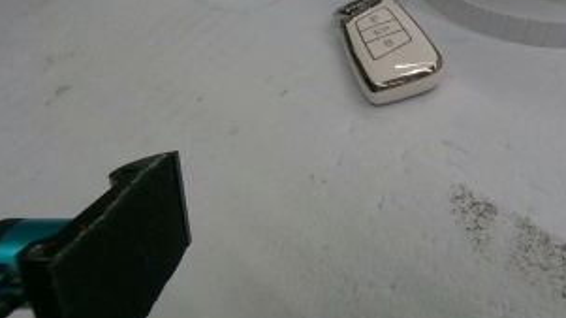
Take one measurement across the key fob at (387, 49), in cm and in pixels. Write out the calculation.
Physical size ≈ 3.9 cm
Edge pixels: (349, 62), (426, 36)
Size in pixels = √((426 − 349)² + (62 − 36)²) = 81 px
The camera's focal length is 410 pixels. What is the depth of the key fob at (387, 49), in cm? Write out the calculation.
Distance = focal length × physical size ÷ size in pixels = 410 × 3.9 ÷ 81 = 19.7 cm
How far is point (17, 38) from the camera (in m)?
0.261
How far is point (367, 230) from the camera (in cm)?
16.0
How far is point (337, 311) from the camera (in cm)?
14.2
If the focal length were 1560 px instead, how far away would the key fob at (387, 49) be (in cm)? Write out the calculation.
Distance = focal length × physical size ÷ size in pixels = 1560 × 3.9 ÷ 81 = 75.1 cm
